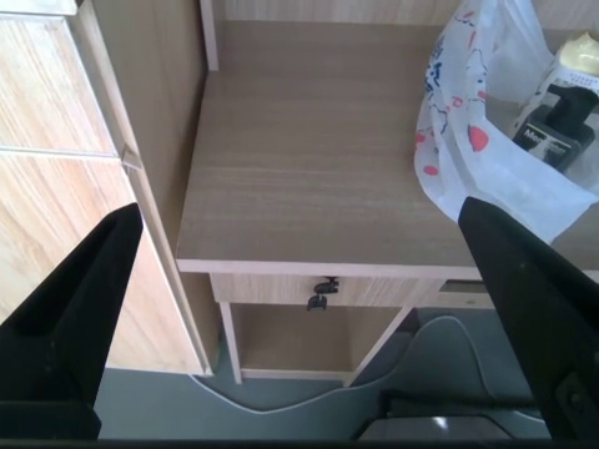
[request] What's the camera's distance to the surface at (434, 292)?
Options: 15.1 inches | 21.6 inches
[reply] 21.6 inches
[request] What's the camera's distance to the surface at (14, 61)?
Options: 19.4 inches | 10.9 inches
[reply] 10.9 inches
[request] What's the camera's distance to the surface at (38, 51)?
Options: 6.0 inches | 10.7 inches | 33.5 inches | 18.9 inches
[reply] 10.7 inches
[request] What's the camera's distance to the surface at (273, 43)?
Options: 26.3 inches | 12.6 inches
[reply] 26.3 inches
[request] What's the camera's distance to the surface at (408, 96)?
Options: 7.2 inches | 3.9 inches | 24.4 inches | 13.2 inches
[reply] 24.4 inches
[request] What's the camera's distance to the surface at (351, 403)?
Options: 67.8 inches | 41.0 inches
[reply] 41.0 inches
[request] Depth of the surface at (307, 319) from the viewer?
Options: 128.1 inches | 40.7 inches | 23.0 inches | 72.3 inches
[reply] 40.7 inches
